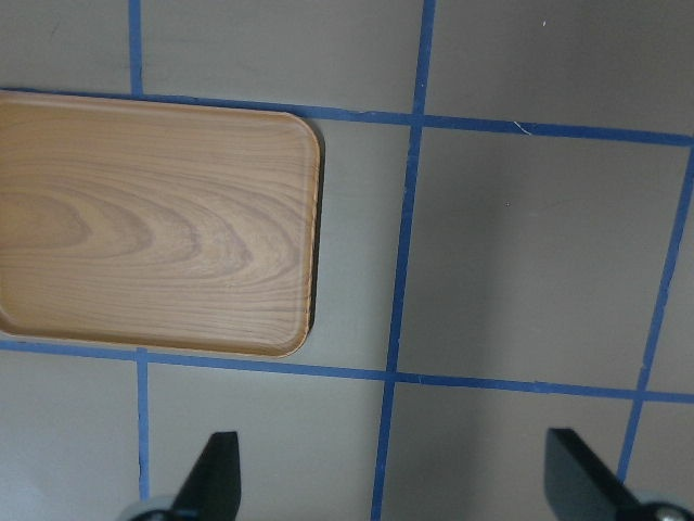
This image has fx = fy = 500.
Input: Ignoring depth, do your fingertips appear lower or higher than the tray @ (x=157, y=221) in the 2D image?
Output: The fingertips are lower in the 2D image.
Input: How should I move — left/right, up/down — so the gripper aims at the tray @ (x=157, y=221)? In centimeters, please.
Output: It needs 19.0 cm to the left and 6.0 cm up.
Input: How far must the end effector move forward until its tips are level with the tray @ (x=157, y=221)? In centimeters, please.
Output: Close to 30.7 cm.
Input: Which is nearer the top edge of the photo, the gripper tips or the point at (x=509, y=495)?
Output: The gripper tips are nearer the top of the photo than the point at (x=509, y=495).
